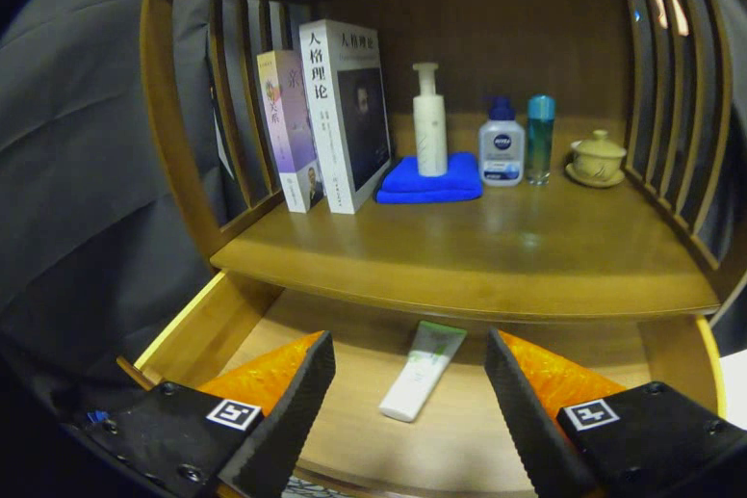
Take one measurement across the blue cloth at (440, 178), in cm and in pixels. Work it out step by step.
True span ≈ 12.8 cm
Edges: (382, 183), (479, 175)
Span in pixels = √((479 - 382)² + (183 - 175)²) = 97 px
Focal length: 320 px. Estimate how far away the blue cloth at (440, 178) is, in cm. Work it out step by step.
Distance from the camera = focal length × true span / span in pixels = 320 × 12.8 / 97 = 42.2 cm
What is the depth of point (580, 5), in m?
0.337
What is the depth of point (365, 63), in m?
0.382
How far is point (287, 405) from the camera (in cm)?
7.3
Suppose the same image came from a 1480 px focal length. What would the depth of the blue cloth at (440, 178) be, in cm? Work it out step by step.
Distance from the camera = focal length × true span / span in pixels = 1480 × 12.8 / 97 = 195.3 cm
